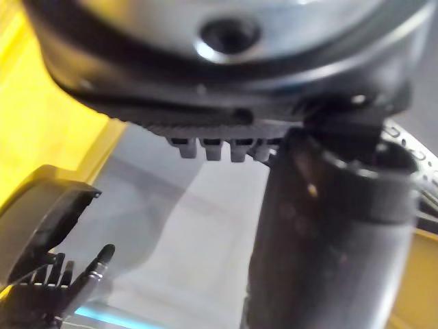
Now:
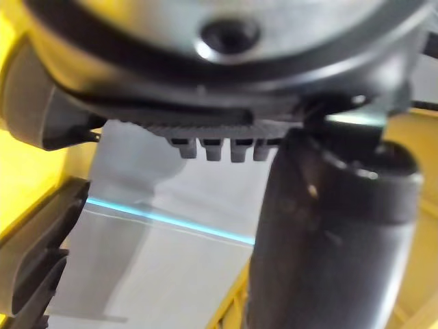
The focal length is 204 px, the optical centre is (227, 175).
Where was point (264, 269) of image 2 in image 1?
on the gripper
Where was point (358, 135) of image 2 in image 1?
on the gripper
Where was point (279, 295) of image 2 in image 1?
on the gripper
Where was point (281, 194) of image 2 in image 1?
on the gripper
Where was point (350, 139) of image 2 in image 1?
on the gripper
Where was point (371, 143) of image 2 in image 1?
on the gripper
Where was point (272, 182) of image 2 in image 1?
on the gripper
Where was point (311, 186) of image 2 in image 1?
on the gripper
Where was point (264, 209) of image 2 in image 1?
on the gripper
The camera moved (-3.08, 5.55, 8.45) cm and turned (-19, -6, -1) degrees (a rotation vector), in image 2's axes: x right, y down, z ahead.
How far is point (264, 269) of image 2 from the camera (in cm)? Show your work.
In image 1: it moves with the camera, so can't triangulate
Depth ≈ 6.2 cm
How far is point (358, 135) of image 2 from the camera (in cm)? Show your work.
In image 1: it moves with the camera, so can't triangulate
Depth ≈ 5.0 cm
